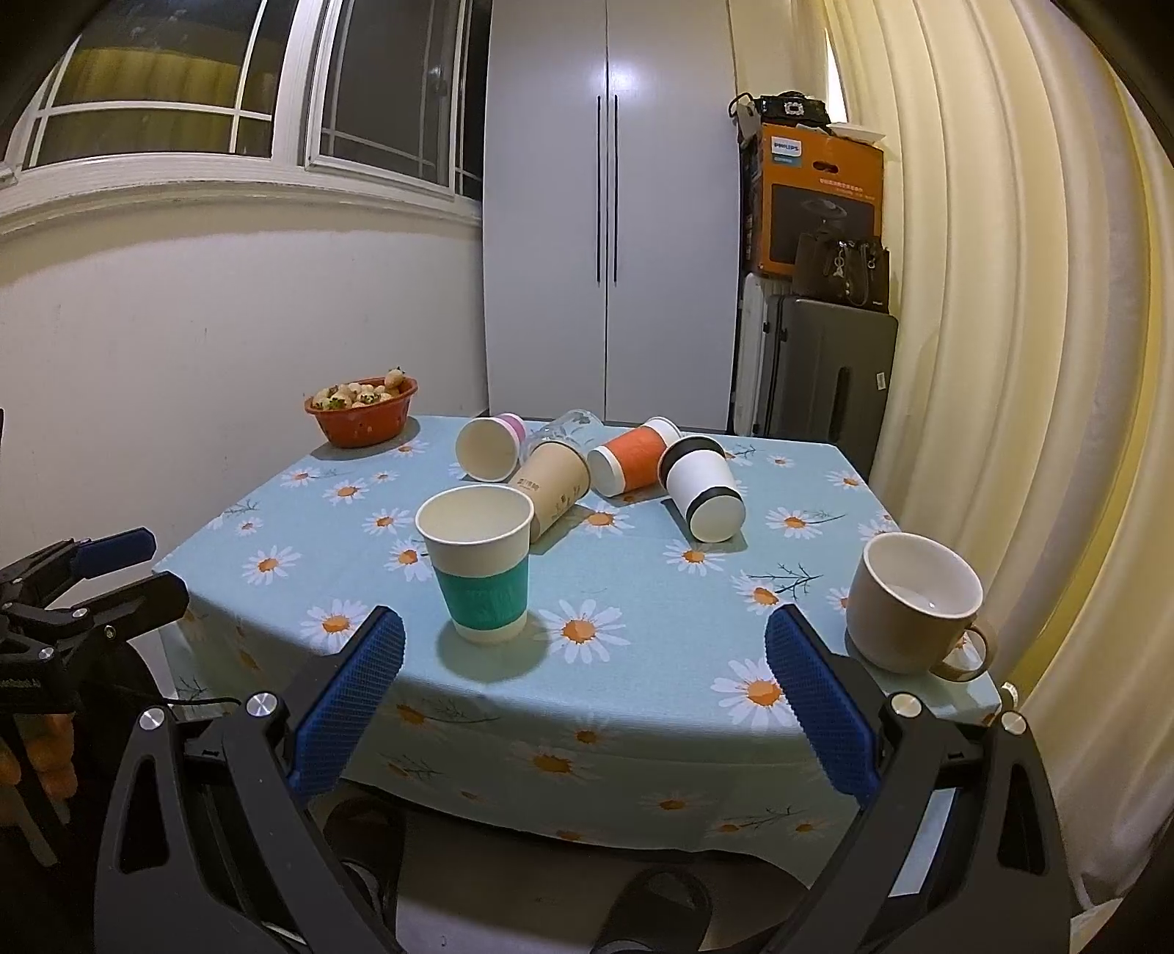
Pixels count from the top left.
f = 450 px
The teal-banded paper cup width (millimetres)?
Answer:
58
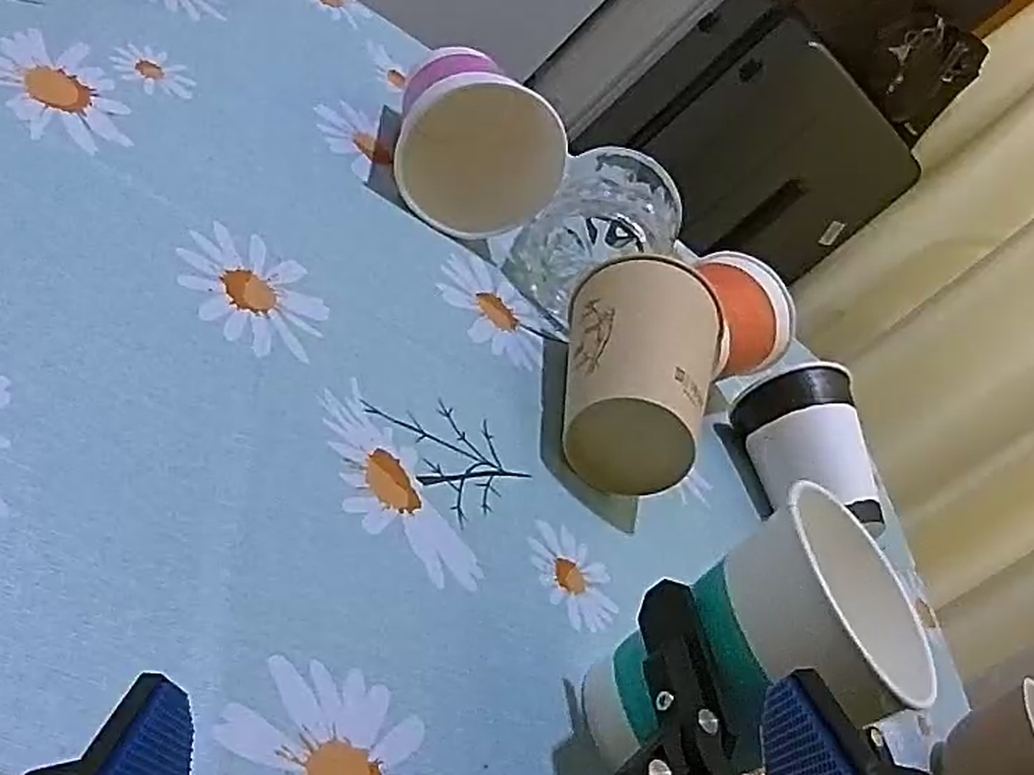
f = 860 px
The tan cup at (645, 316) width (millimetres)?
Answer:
59
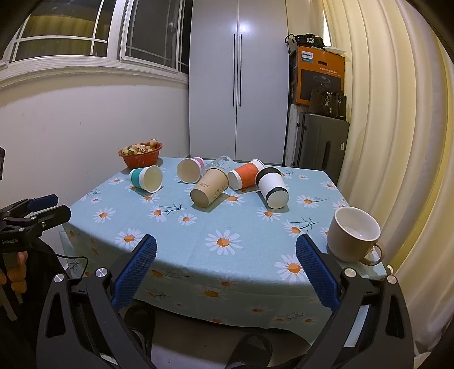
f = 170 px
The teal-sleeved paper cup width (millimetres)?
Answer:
66
